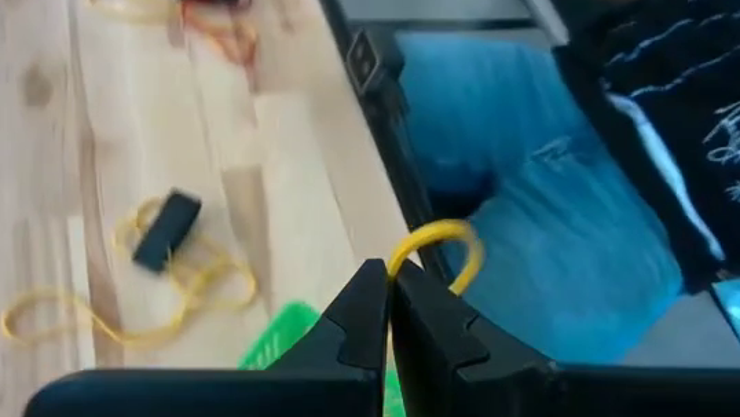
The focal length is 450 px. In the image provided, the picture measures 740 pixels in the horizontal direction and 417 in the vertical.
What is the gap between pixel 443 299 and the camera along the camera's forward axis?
0.082m

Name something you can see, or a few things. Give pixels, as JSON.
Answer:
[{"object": "yellow rubber band", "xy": [440, 242]}]

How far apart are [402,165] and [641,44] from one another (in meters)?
0.359

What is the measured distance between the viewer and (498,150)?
0.597m

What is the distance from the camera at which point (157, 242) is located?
0.276 metres

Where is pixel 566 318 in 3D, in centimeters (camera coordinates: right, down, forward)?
(20.8, 11.7, 48.3)

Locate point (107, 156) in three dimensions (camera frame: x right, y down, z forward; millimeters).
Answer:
(-189, -38, 310)

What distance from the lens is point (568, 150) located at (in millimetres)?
560

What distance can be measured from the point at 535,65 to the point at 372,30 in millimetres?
325

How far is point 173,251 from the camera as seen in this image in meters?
0.289

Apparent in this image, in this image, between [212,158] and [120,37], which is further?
[120,37]

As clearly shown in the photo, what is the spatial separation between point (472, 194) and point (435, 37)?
23.3 centimetres

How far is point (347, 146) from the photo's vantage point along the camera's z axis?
0.377 metres

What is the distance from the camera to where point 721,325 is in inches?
56.98

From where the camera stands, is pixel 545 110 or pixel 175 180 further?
pixel 545 110

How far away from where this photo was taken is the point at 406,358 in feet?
0.278

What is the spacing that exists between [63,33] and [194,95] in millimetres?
116

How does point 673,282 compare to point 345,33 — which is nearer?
point 345,33
